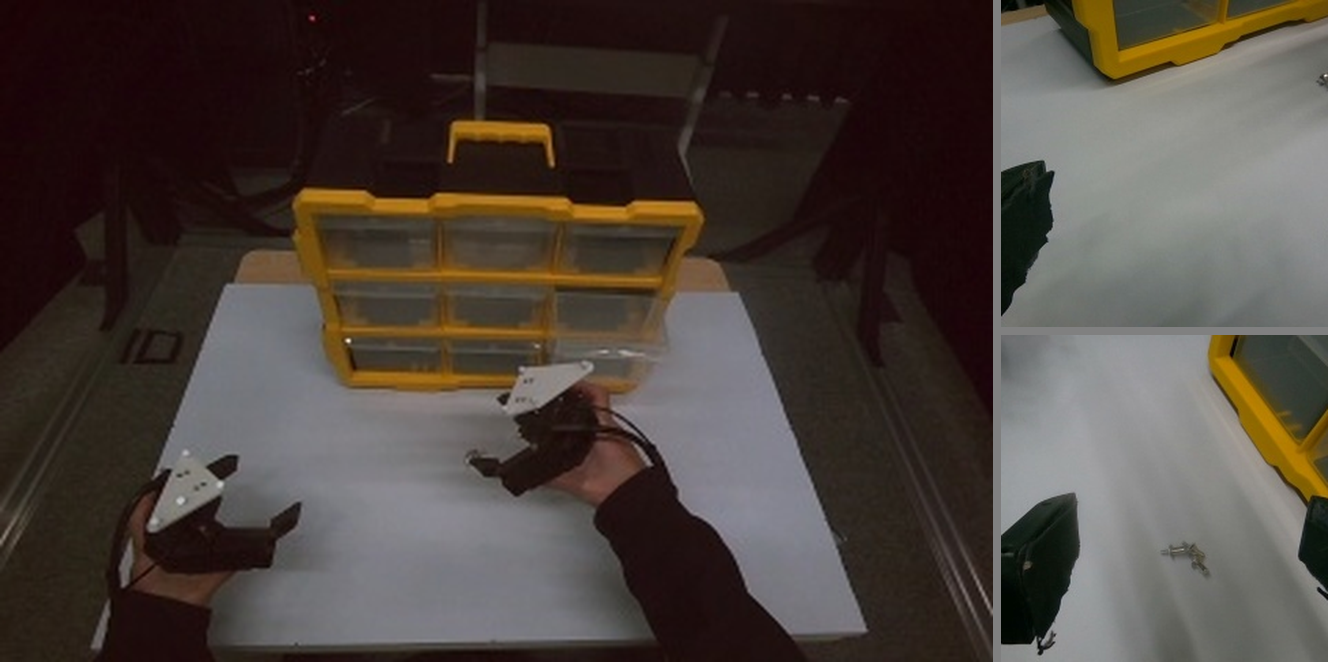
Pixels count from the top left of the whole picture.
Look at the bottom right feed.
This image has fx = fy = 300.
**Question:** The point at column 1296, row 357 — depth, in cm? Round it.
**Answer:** It's roughly 21 cm from the lens.

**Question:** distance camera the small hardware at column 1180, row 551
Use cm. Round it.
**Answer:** Roughly 21 cm from the viewpoint.

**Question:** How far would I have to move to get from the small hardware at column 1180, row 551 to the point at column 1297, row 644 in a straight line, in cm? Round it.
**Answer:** Roughly 9 cm.

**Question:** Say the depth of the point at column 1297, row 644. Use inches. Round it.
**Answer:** It's 7 in away.

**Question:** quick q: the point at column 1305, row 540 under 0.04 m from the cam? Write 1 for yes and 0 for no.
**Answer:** 0

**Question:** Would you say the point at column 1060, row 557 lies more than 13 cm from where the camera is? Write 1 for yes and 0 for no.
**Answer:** 0

